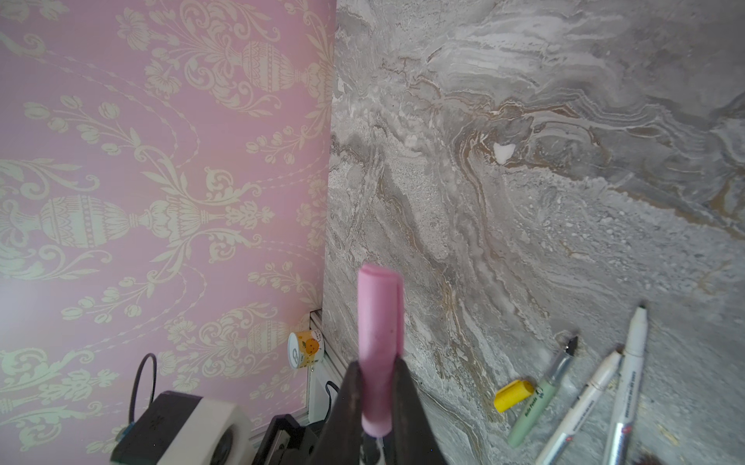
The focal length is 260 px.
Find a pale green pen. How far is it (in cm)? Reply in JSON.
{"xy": [547, 388], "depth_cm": 21.0}
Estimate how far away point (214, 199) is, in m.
0.509
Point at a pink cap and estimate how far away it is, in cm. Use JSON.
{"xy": [378, 281], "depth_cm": 8.5}
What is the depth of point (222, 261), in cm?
54.1
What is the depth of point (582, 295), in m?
0.198
